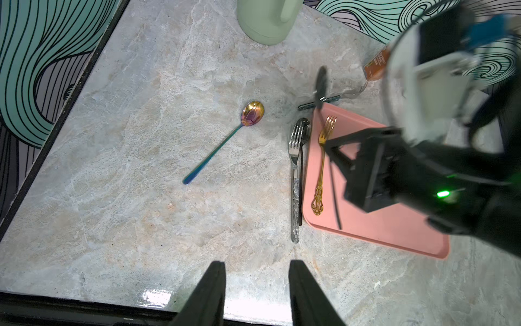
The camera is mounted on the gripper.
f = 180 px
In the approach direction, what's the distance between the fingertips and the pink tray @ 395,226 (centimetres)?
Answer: About 23.7cm.
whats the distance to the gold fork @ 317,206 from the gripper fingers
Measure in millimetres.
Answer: Around 298mm, I'd say.
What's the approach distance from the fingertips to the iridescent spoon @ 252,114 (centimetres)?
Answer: Roughly 30.6cm ahead of the tips.
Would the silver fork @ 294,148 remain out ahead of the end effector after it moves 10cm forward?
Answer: yes
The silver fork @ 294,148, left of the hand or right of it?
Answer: The silver fork @ 294,148? right.
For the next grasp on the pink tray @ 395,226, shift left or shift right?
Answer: My answer: right.
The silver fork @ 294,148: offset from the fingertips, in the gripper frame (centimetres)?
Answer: It's 7.6cm right, 5.9cm down and 29.5cm forward in the gripper's frame.
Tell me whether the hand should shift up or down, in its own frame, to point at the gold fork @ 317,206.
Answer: To aim directly at the gold fork @ 317,206, the end effector must shift, in its own frame, down.
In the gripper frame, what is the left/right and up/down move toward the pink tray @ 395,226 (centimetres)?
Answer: Aligning the claw with the pink tray @ 395,226 in gripper coordinates takes 30.3cm right and 20.8cm down.
